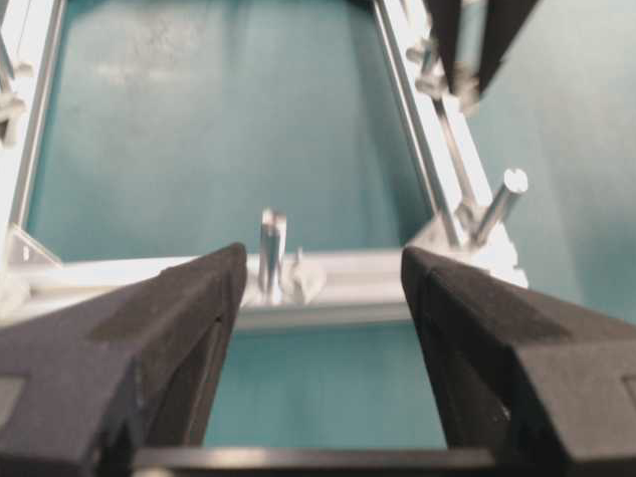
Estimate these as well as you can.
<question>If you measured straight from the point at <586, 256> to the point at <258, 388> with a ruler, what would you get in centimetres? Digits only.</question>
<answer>22.3</answer>
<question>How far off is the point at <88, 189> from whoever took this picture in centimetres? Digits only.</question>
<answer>39.3</answer>
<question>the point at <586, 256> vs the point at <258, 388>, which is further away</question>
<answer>point at <586, 256></answer>
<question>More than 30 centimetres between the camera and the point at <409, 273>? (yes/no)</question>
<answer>No</answer>
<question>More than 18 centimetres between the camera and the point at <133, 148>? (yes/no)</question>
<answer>Yes</answer>
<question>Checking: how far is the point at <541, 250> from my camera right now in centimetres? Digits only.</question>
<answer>40.3</answer>
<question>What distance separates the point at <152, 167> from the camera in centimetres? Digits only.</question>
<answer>40.9</answer>
